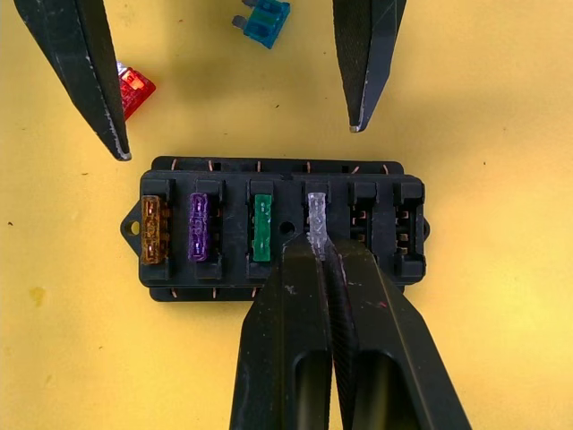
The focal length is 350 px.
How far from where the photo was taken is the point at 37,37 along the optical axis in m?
0.083

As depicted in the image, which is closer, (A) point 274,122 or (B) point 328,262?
(B) point 328,262

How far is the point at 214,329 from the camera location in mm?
134

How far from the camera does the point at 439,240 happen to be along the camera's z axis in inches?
5.69

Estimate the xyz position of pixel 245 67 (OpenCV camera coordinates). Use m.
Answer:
(-0.017, -0.058, 0.143)

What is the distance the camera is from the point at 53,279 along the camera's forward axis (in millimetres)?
129

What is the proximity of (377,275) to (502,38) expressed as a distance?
0.475ft

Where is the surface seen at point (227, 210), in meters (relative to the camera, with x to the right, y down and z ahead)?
(-0.019, 0.000, 0.111)

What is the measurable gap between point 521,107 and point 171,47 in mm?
151

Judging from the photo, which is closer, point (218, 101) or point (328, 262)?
point (328, 262)

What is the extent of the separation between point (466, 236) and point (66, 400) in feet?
0.545

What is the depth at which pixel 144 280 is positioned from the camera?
107mm

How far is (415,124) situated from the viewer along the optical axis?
0.150 meters

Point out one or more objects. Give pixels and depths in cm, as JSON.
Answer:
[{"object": "grey fuse", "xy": [315, 209], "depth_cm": 10.8}]

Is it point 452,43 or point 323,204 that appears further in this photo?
point 452,43

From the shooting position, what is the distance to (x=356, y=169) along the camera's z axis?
0.131m

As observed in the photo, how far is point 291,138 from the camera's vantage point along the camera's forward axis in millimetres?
143

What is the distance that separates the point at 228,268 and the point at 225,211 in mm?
18
